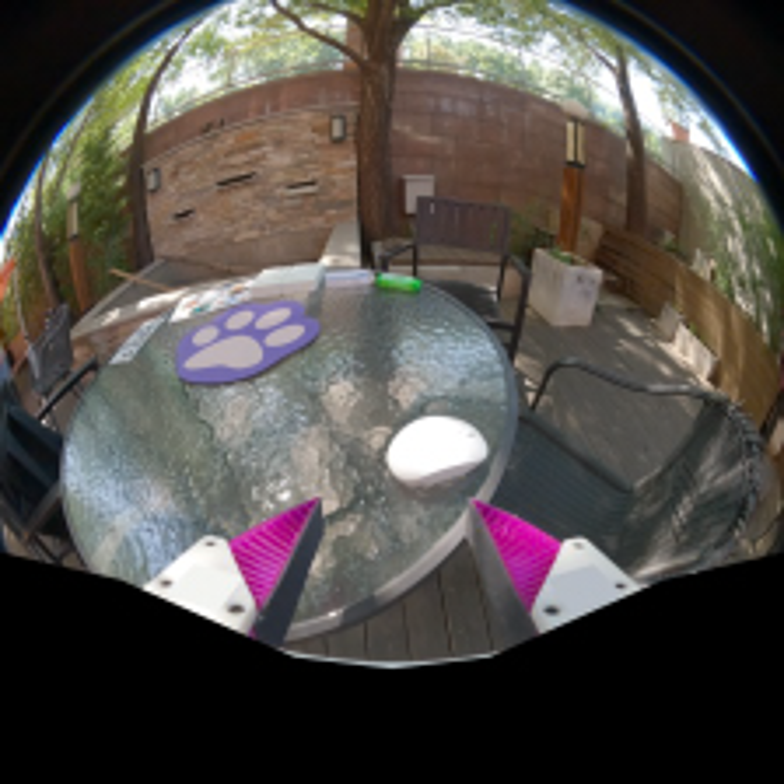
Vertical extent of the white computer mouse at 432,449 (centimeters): 3
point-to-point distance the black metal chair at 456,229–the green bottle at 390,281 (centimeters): 99
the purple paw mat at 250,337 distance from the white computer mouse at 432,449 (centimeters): 37
